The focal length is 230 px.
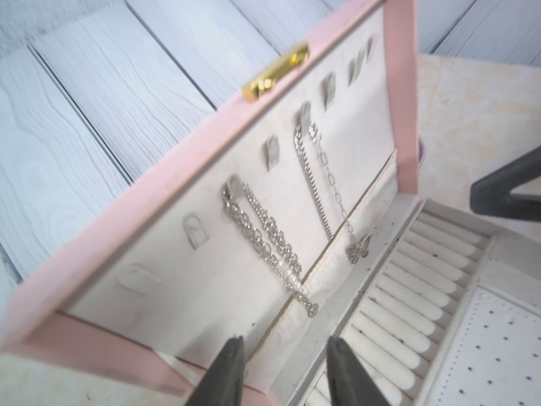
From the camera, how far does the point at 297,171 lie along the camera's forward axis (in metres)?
0.124

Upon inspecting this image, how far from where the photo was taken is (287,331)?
17.1 centimetres

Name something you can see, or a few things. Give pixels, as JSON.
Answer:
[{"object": "butterfly necklace", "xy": [358, 247]}]

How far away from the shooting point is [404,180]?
20.4cm

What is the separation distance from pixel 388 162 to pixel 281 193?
12.0cm

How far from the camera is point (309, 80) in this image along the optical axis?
0.354 ft

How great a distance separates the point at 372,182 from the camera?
18.5cm

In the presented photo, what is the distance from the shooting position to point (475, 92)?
39.9cm

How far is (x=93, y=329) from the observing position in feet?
0.266

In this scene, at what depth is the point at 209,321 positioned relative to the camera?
0.116 meters

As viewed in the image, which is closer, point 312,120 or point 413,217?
point 312,120

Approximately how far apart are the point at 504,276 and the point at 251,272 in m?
0.207

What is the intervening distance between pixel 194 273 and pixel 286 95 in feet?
0.278

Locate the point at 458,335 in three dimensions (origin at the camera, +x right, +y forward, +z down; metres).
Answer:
(0.145, 0.166, 0.096)

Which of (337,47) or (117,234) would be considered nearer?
(117,234)

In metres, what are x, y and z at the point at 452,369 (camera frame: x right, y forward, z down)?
(0.132, 0.156, 0.113)

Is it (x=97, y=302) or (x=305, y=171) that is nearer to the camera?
(x=97, y=302)
